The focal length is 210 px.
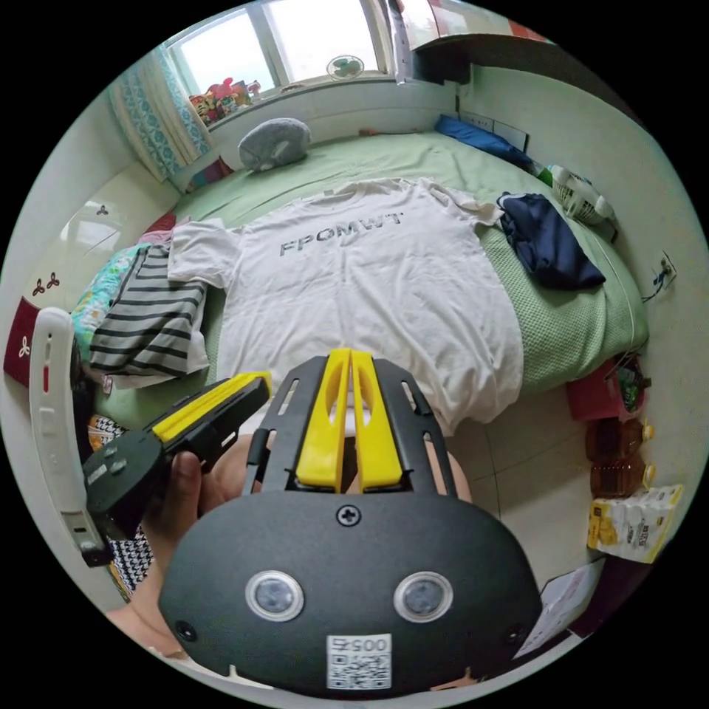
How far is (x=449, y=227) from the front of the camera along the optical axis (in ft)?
1.333

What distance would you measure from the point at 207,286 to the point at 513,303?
71.9 cm

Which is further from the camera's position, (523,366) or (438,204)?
(438,204)

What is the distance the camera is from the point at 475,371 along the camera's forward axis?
1.031 feet

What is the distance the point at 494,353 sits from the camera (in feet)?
1.039

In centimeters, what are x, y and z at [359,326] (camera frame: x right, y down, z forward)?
(0.5, -5.7, 36.2)

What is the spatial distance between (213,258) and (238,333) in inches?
9.61

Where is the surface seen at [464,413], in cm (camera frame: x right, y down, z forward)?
(20.1, 10.2, 34.8)

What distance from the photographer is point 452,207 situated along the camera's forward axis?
0.415 m

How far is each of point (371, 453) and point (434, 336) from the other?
12.06 inches

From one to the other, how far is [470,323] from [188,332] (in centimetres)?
57.1

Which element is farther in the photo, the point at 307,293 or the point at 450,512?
the point at 307,293

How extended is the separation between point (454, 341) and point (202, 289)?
22.42 inches

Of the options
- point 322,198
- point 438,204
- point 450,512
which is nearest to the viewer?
point 450,512

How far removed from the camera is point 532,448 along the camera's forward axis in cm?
68.2

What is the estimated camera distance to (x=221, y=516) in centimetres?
4.0

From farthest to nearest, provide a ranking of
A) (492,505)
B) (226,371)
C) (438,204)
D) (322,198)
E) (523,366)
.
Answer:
(492,505), (322,198), (438,204), (226,371), (523,366)

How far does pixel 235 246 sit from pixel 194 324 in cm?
27.4

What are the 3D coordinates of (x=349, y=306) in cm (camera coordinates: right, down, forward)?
(-1.3, -9.9, 38.2)

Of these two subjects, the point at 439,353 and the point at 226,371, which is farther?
the point at 226,371

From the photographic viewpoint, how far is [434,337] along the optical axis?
1.102 feet

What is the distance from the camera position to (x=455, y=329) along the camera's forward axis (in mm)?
332

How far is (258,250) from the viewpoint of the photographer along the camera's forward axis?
1.674 ft
